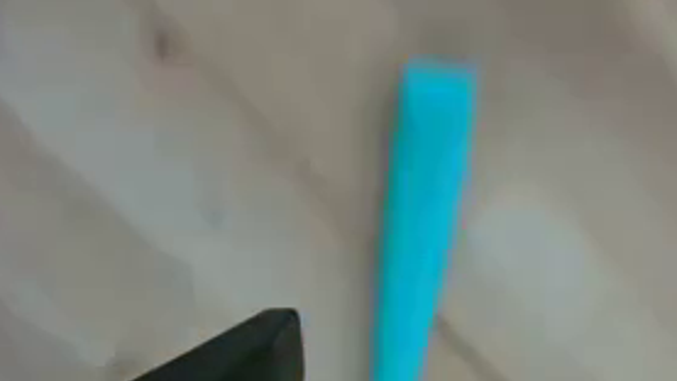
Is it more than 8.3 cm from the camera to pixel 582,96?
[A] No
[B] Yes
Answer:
B
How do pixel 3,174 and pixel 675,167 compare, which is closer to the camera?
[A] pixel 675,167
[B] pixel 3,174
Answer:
A
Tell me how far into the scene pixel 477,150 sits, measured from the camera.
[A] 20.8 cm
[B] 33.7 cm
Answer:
A
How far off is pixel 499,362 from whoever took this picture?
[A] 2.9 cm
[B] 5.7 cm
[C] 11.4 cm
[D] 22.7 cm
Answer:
D
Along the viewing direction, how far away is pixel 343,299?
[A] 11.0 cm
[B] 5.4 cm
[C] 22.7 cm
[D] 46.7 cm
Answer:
C
